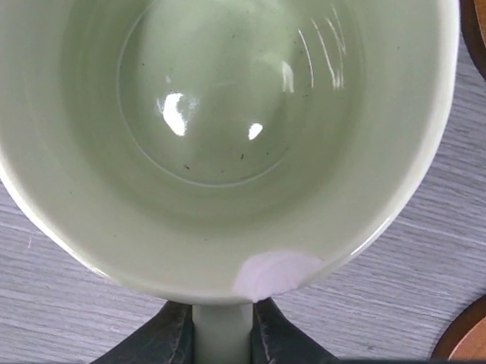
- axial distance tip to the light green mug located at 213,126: 2 inches
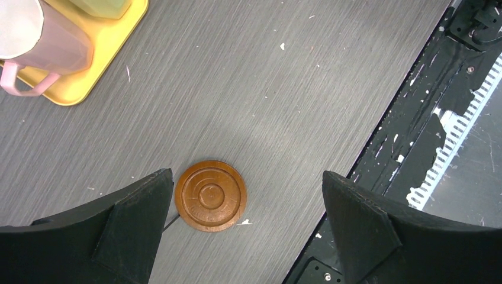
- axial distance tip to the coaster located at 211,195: 4 inches
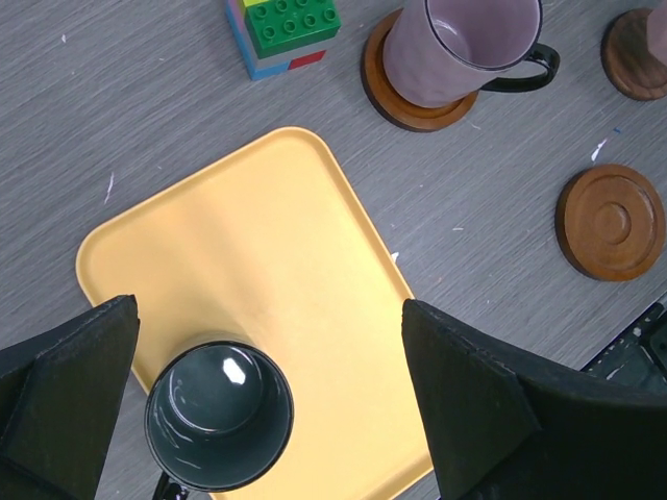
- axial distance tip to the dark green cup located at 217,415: 2 inches
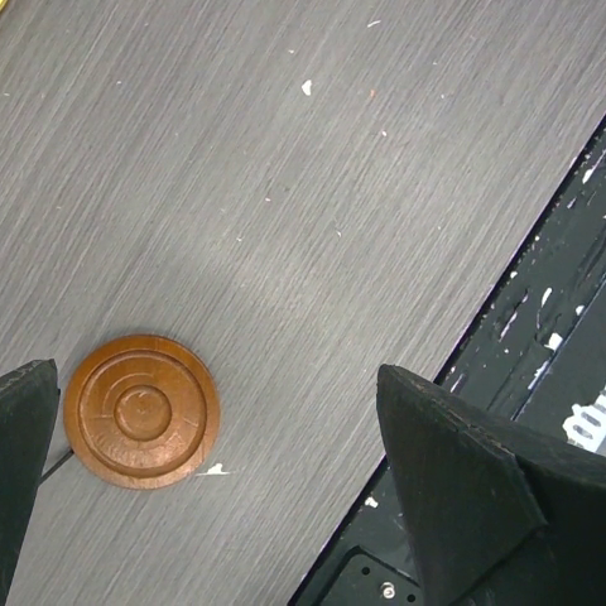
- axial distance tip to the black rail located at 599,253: 8 inches
